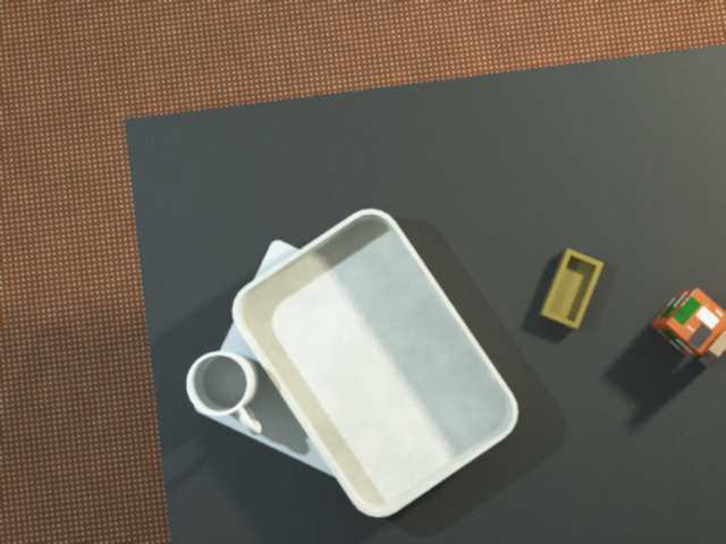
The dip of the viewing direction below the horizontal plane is 85°.
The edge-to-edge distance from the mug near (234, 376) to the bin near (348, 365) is 1.2cm.
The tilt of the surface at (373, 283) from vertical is 90°.
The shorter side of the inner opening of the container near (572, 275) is 3.4cm.
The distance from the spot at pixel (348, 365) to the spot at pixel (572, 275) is 29.0cm.
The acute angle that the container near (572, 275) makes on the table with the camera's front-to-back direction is 20°.
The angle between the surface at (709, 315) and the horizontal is 0°.
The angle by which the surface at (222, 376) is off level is 0°.
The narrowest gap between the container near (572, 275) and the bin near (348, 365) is 8.6cm.
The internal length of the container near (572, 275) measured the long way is 7.3cm.
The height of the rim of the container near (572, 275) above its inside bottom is 1.2cm.
